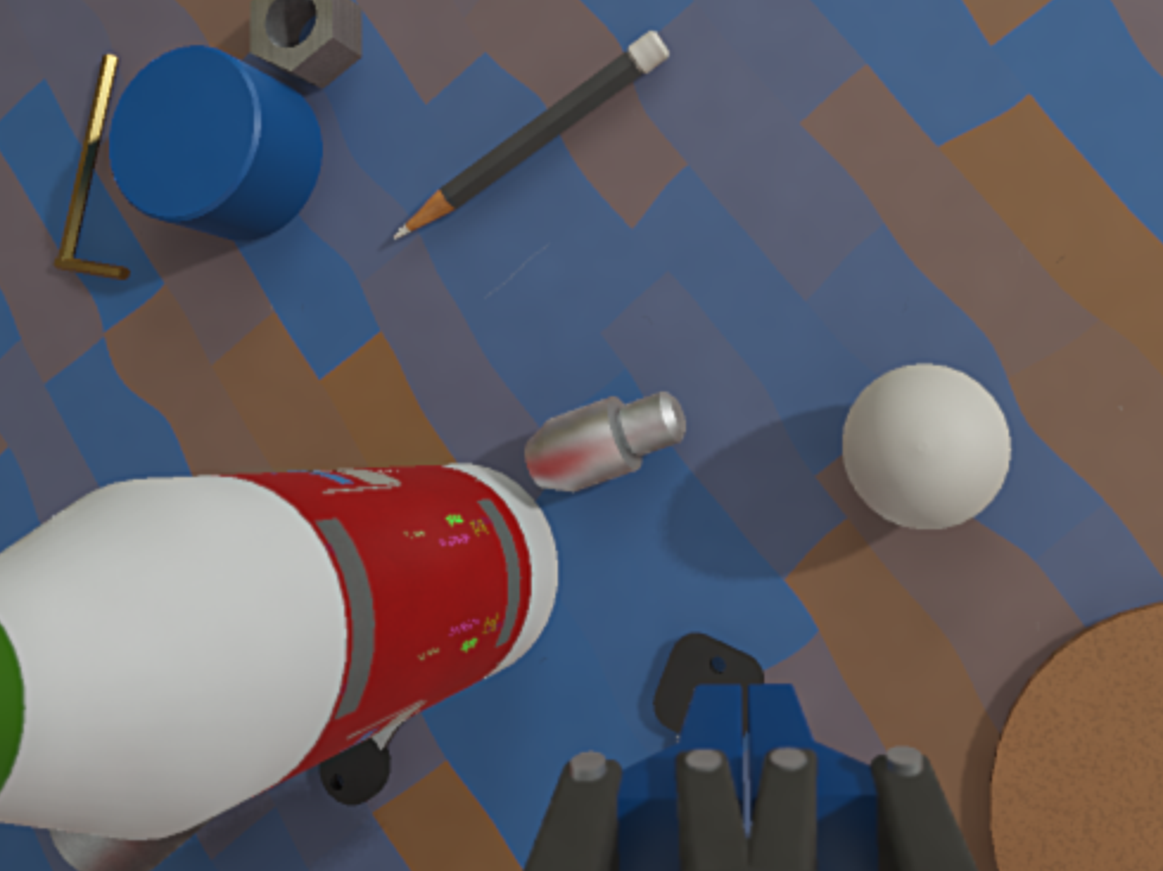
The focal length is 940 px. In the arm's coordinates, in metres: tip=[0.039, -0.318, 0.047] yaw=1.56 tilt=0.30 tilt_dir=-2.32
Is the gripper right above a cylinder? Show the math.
Cylinder: pixel (214, 145)
Spot straight below the gripper: (809, 637)
Offset right in the image ≈ -0.145 m
Offset up in the image ≈ 0.124 m
Image right, in the arm's axes = (cos(yaw), sin(yaw)) = (cos(1.56), sin(1.56)) = (0.011, 1.000)
Image up, in the arm's axes = (-sin(yaw), cos(yaw)) = (-1.000, 0.011)
Move = offset right · image right + offset up · image up = -0.145 · (0.011, 1.000) + 0.124 · (-1.000, 0.011) = (-0.126, -0.144) m
Target = tip + move = (0.039, -0.318) + (-0.126, -0.144) = (-0.087, -0.462) m
Length of the move = √((-0.126)² + (-0.144)²) = 0.191 m
Lined up (within 0.02 m)? 0.191 ≥ 0.02, so no
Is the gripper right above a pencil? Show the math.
Pencil: pixel (542, 129)
Spot straight below the gripper: (809, 637)
Offset right in the image ≈ -0.062 m
Offset up in the image ≈ 0.126 m
Image right, in the arm's axes = (cos(yaw), sin(yaw)) = (cos(1.56), sin(1.56)) = (0.011, 1.000)
Image up, in the arm's axes = (-sin(yaw), cos(yaw)) = (-1.000, 0.011)
Move = offset right · image right + offset up · image up = -0.062 · (0.011, 1.000) + 0.126 · (-1.000, 0.011) = (-0.127, -0.061) m
Target = tip + move = (0.039, -0.318) + (-0.127, -0.061) = (-0.088, -0.379) m
Length of the move = √((-0.127)² + (-0.061)²) = 0.141 m
Lined up (within 0.02 m)? 0.141 ≥ 0.02, so no
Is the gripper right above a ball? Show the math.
Ball: pixel (926, 447)
Spot straight below the gripper: (809, 637)
Offset right in the image ≈ 0.031 m
Offset up in the image ≈ 0.043 m
Image right, in the arm's axes = (cos(yaw), sin(yaw)) = (cos(1.56), sin(1.56)) = (0.011, 1.000)
Image up, in the arm's axes = (-sin(yaw), cos(yaw)) = (-1.000, 0.011)
Move = offset right · image right + offset up · image up = 0.031 · (0.011, 1.000) + 0.043 · (-1.000, 0.011) = (-0.043, 0.031) m
Target = tip + move = (0.039, -0.318) + (-0.043, 0.031) = (-0.004, -0.287) m
Length of the move = √((-0.043)² + 0.031²) = 0.053 m
Lined up (within 0.02 m)? 0.053 ≥ 0.02, so no
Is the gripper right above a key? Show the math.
Key: pixel (698, 670)
Spot straight below the gripper: (809, 637)
Offset right in the image ≈ -0.026 m
Offset up in the image ≈ -0.007 m
Image right, in the arm's axes = (cos(yaw), sin(yaw)) = (cos(1.56), sin(1.56)) = (0.011, 1.000)
Image up, in the arm's axes = (-sin(yaw), cos(yaw)) = (-1.000, 0.011)
Move = offset right · image right + offset up · image up = -0.026 · (0.011, 1.000) + (-0.007) · (-1.000, 0.011) = (0.007, -0.026) m
Target = tip + move = (0.039, -0.318) + (0.007, -0.026) = (0.046, -0.344) m
Length of the move = √(0.007² + (-0.026)²) = 0.027 m
Lined up (within 0.02 m)? 0.027 ≥ 0.02, so no
